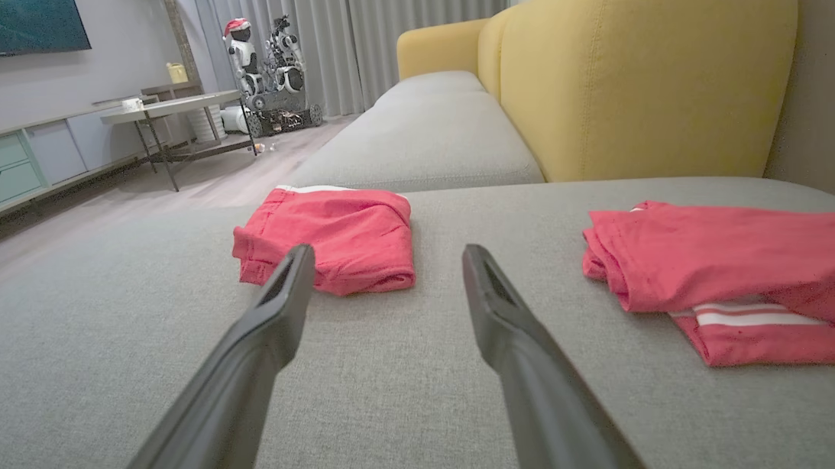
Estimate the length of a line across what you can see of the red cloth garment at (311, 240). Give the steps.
Real span ≈ 15.6 cm
Opposite edges: (234, 240), (411, 240)
Span in the image = 411 - 234 = 177 px
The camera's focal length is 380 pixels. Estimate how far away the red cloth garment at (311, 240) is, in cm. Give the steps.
Distance = focal length * real span / span in the image = 380 * 15.6 / 177 = 33.5 cm
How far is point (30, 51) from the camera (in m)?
2.109
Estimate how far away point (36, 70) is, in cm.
220.1
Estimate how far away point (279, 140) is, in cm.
307.8
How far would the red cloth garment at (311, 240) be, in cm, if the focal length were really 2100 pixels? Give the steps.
Distance = focal length * real span / span in the image = 2100 * 15.6 / 177 = 185.1 cm
